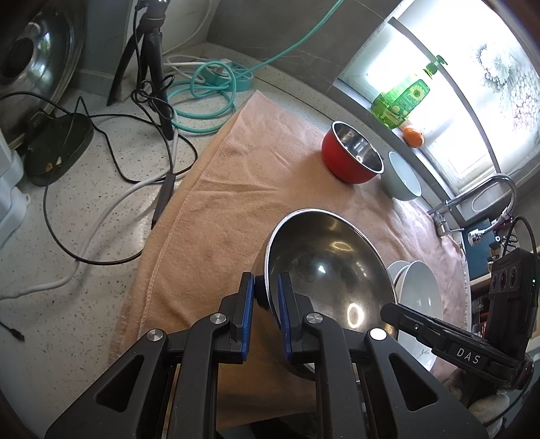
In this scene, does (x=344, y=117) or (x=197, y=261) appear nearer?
(x=197, y=261)

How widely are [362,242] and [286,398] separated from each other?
18.0 centimetres

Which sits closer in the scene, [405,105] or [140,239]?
[140,239]

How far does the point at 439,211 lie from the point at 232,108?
1.969 ft

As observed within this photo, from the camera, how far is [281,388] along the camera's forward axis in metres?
0.160

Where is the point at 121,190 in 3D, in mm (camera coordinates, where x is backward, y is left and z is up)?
(-203, 173, 41)

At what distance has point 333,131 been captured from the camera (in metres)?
0.272

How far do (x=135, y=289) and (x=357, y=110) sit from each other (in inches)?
23.40

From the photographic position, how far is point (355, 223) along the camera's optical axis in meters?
0.287

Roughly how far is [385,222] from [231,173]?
0.275 m

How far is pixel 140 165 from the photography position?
227 millimetres

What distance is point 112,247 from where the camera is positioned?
0.579 feet

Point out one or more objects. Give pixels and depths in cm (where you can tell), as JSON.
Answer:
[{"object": "green bottle", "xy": [401, 98], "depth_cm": 37.1}, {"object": "tap", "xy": [470, 190]}, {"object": "large steel bowl", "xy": [329, 283], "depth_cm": 18.3}, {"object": "orange", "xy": [413, 134], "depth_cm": 45.7}]

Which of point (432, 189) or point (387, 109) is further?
point (432, 189)

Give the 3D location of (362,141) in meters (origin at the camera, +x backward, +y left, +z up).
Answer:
(-0.326, -0.174, 0.150)

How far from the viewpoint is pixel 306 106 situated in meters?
0.468

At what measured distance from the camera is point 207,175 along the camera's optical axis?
0.714ft

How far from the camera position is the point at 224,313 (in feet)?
0.275
